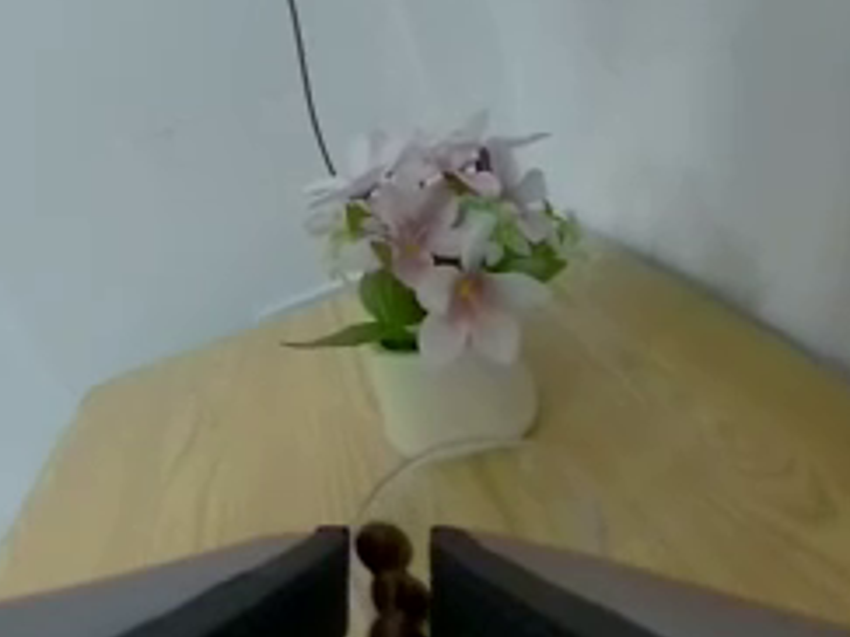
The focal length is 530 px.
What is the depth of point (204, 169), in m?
0.716
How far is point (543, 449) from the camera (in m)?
0.309
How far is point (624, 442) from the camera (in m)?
0.291
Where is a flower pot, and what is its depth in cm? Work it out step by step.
Position in the image: (466, 400)
Edge pixels: (379, 402), (536, 402)
Size in pixels = 536 − 379 = 157 px
Physical size ≈ 9.8 cm
Depth = focal length × physical size ÷ size in pixels = 530 × 9.8 ÷ 157 = 33.1 cm
